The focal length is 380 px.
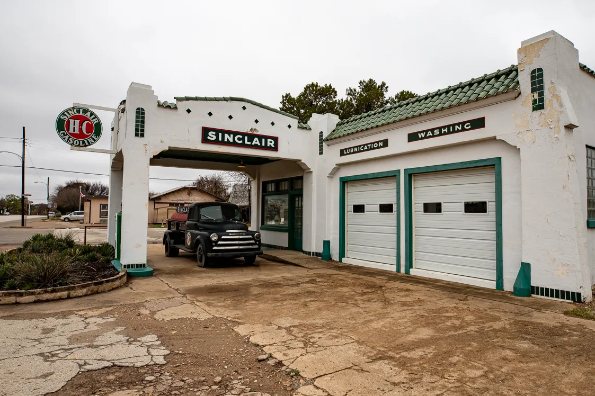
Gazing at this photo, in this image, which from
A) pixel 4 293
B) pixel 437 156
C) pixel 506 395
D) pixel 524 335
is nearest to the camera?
pixel 506 395

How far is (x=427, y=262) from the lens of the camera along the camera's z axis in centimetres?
931

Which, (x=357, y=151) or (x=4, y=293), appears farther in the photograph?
(x=357, y=151)

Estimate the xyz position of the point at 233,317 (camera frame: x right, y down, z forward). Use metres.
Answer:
(-0.97, 1.84, 5.86)

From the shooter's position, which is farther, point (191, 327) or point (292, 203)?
point (292, 203)

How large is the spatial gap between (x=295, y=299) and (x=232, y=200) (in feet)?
135

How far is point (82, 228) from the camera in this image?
32.4 meters

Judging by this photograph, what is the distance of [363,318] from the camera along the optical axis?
18.7 feet

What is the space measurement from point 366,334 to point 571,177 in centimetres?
482

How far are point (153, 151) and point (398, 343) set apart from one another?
803 centimetres

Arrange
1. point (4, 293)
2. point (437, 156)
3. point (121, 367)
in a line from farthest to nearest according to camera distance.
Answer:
1. point (437, 156)
2. point (4, 293)
3. point (121, 367)

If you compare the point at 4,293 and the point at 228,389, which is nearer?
the point at 228,389

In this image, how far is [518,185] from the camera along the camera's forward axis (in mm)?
7331

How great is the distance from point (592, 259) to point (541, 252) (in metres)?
1.24

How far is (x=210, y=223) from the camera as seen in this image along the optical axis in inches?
460

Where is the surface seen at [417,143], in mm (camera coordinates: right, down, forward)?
(3044, -1370, 9366)

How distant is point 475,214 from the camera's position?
8.23 m

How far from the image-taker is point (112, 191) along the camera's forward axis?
14252 millimetres

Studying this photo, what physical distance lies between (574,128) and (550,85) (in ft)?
3.13

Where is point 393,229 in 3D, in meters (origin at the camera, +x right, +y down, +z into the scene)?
(2.67, 0.87, 10.28)

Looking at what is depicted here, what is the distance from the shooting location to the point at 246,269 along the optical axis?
427 inches

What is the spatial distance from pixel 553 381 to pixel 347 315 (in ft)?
9.54

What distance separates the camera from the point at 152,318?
19.2ft
